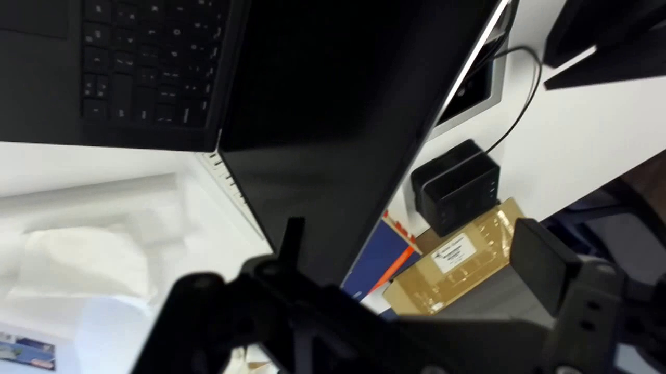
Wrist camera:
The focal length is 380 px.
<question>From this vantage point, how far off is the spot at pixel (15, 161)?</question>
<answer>Depth: 34.5 cm.</answer>
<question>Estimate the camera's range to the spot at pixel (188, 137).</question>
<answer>The depth is 38.2 cm.</answer>
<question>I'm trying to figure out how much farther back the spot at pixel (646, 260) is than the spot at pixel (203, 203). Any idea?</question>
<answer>79.6 cm behind.</answer>
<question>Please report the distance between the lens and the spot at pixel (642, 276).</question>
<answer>Estimated at 130.1 cm.</answer>
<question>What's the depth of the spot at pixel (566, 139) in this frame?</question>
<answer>That's 72.8 cm.</answer>
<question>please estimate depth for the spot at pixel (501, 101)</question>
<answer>I'd say 57.1 cm.</answer>
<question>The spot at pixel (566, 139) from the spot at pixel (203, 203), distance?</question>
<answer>Just about 66.5 cm.</answer>
